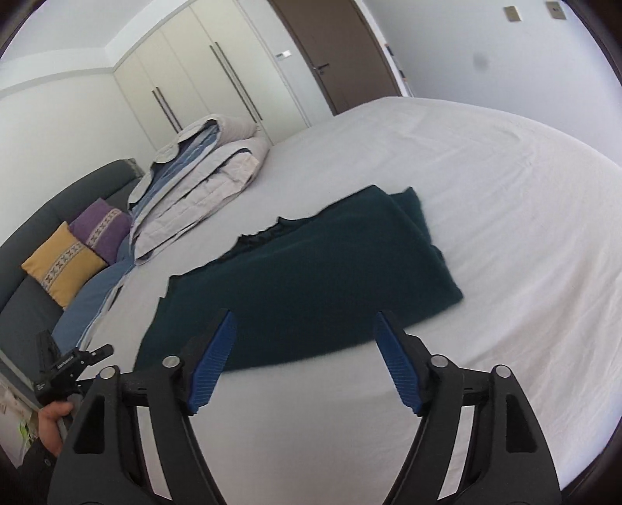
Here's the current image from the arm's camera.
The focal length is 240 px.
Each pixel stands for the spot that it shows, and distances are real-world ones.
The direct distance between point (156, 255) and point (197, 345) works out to 98.3 cm.
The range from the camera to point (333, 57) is 222.8 cm.
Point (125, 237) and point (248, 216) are 114.0 cm apart.
